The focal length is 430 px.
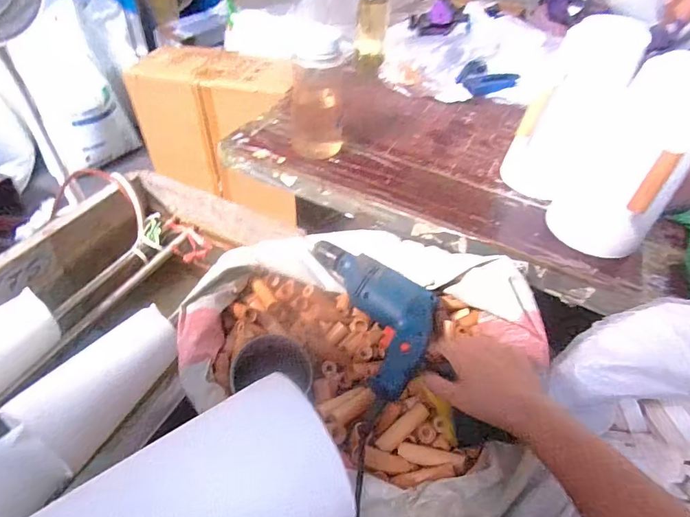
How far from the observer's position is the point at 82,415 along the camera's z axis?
1.713 ft

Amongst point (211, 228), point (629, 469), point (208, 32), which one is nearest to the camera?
point (629, 469)

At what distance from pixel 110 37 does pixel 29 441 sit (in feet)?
5.032

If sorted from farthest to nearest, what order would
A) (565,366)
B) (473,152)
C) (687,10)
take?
1. (687,10)
2. (473,152)
3. (565,366)

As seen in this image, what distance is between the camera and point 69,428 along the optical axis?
1.662 ft

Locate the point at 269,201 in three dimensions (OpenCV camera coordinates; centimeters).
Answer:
(-20.6, -15.4, 115.2)

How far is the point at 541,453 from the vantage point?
37.7cm

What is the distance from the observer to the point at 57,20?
1.397 m

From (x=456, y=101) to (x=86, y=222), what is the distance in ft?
2.676

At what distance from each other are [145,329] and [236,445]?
1.304 ft

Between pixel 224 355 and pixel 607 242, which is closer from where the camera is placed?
pixel 224 355

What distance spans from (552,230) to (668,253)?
0.155 metres

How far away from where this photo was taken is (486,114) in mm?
926

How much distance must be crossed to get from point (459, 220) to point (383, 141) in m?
0.248

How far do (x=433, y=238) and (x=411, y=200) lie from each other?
0.070 meters

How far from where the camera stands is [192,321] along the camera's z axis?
0.560 metres

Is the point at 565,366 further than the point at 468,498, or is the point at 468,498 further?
the point at 565,366

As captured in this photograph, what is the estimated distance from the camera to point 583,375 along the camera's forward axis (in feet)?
1.697

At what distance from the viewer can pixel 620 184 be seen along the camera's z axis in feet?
1.966

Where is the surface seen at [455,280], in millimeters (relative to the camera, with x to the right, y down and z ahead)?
(157, 32, 620)

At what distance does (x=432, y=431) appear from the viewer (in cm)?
53.0

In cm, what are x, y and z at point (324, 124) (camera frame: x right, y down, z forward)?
(-3.7, -23.1, 74.7)
